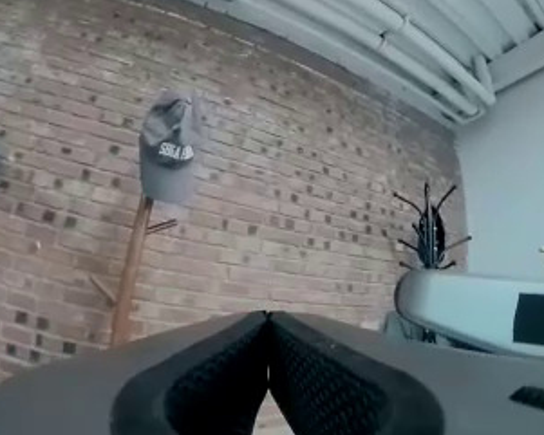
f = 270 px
**What depth does the camera see the spot at (x=291, y=221) at, in m? Digits only.**
1.17

**What depth does the camera see the spot at (x=449, y=208) at, in m? Digits only.**
1.80

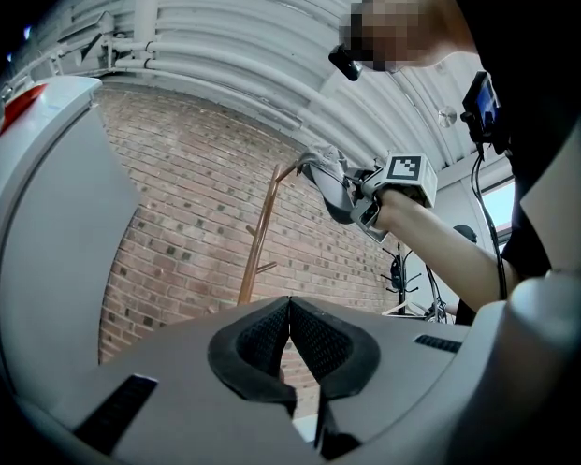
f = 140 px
**What depth does the camera see the spot at (x=377, y=119) at, in m? Digits only.**
1.10

**What depth does the camera see the spot at (x=365, y=285) at, in m? Digits only.**
1.10

